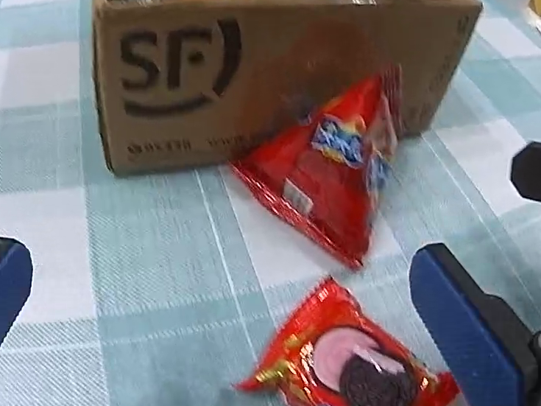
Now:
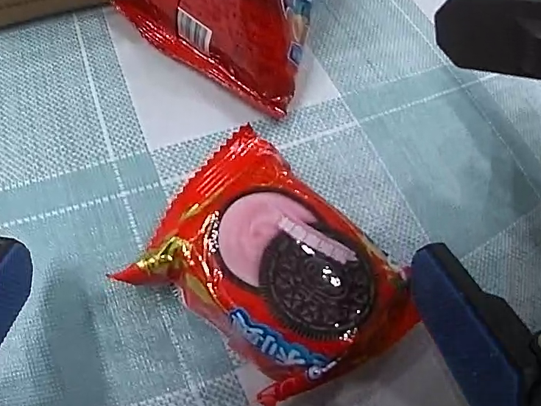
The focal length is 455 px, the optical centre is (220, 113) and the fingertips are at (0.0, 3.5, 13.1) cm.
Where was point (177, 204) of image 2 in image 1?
[282, 333]
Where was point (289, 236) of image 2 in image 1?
[359, 357]
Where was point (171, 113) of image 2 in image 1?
[277, 261]
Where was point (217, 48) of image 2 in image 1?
[315, 213]
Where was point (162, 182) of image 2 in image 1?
[271, 313]
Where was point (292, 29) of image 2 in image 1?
[371, 201]
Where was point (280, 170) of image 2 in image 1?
[354, 312]
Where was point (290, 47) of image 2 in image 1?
[369, 215]
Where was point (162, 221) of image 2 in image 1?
[271, 344]
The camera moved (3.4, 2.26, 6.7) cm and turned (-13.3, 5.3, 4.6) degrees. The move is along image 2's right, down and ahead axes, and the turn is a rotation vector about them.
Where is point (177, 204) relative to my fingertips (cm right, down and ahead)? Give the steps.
Same point in image 1: (282, 333)
Lens distortion: too large to triangulate
Estimated depth: about 15.0 cm
Right of the camera = (x - centre x) * depth / focal length = (177 - 220) * 15.0 / 455 = -1.4 cm
Down from the camera = (y - centre y) * depth / focal length = (204 - 113) * 15.0 / 455 = 3.0 cm
Offset = (right, down, depth) - fingertips = (-1.4, 3.0, 15.0) - (0.0, 3.5, 13.1) = (-1.4, -0.5, 1.9) cm
Between the fingers? no
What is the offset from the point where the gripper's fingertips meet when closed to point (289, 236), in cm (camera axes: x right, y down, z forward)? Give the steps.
Same point in image 1: (359, 357)
Lens distortion: too large to triangulate
Estimated depth: about 13.0 cm
Right of the camera = (x - centre x) * depth / focal length = (289 - 220) * 13.0 / 455 = 2.0 cm
Down from the camera = (y - centre y) * depth / focal length = (236 - 113) * 13.0 / 455 = 3.5 cm
Offset = (right, down, depth) - fingertips = (2.0, 3.5, 13.0) - (0.0, 3.5, 13.1) = (2.0, 0.0, -0.1) cm
Between the fingers? maybe
